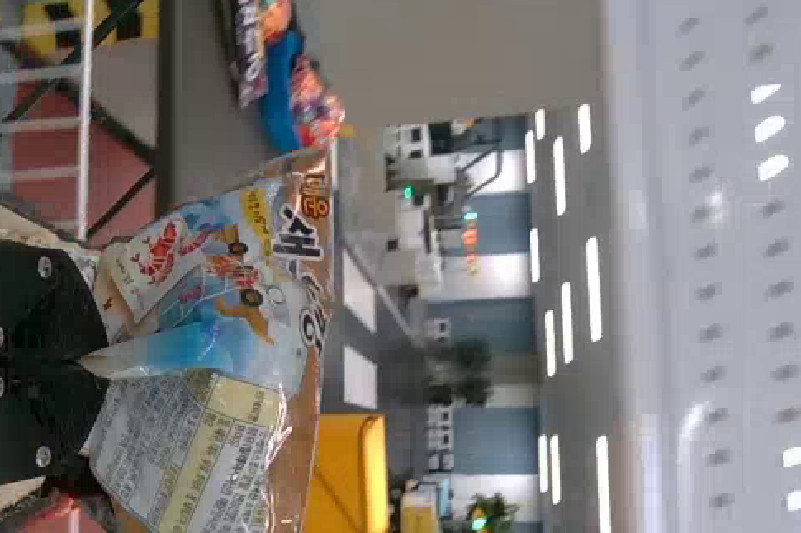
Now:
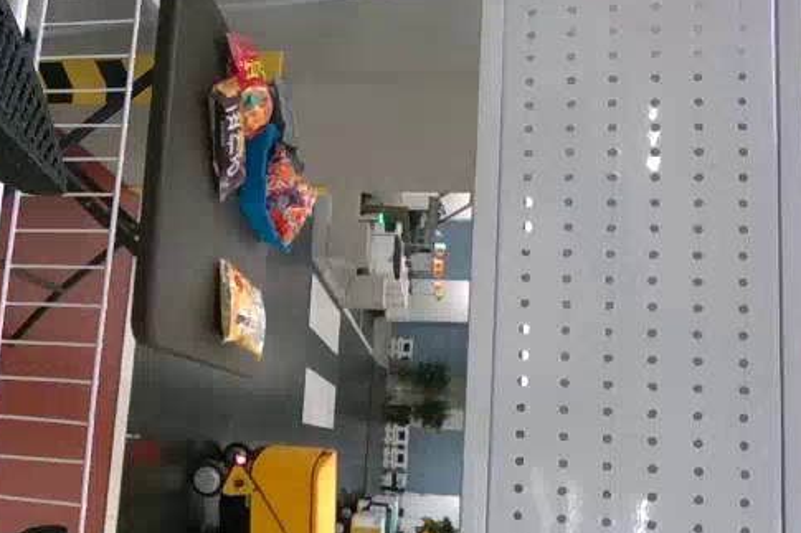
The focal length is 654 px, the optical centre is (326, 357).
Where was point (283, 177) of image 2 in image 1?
[307, 88]
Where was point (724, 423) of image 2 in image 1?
out of view
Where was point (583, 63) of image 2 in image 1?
out of view
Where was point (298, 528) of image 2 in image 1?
[349, 491]
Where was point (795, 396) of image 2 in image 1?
out of view
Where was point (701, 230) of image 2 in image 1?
out of view
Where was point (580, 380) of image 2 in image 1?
out of view
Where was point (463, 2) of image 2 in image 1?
out of view
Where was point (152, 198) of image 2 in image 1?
[168, 87]
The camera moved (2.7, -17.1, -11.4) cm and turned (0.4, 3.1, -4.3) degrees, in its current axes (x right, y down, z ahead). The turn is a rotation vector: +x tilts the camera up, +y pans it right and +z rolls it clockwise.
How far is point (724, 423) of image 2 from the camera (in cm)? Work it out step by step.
In image 1: out of view, so can't triangulate
Depth ≈ 36.2 cm
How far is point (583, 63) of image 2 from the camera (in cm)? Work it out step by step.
In image 1: out of view, so can't triangulate
Depth ≈ 40.4 cm
